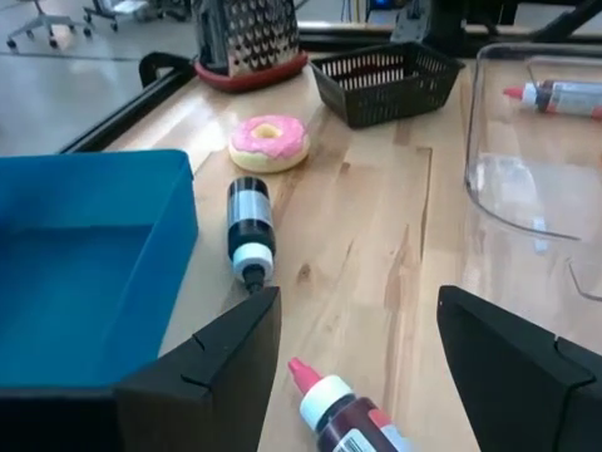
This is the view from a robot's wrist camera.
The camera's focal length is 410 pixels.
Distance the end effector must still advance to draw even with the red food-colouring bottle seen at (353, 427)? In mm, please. 47mm
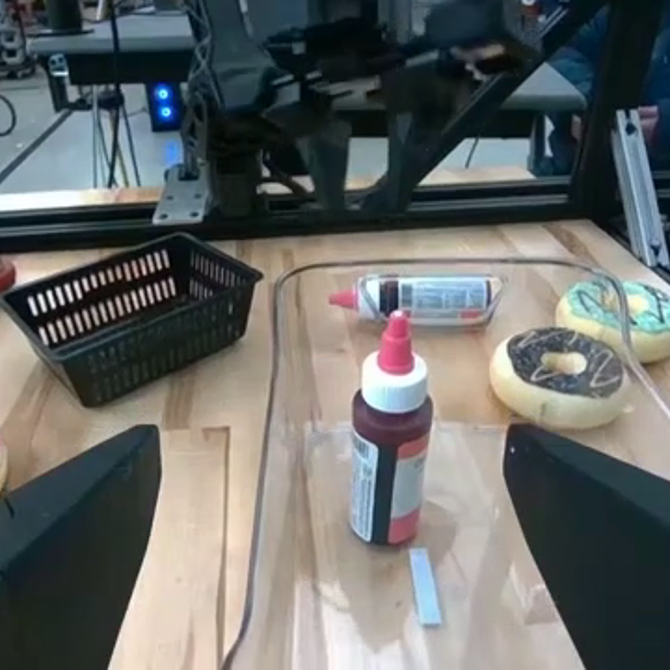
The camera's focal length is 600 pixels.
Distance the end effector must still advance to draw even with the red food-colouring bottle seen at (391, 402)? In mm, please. 127mm
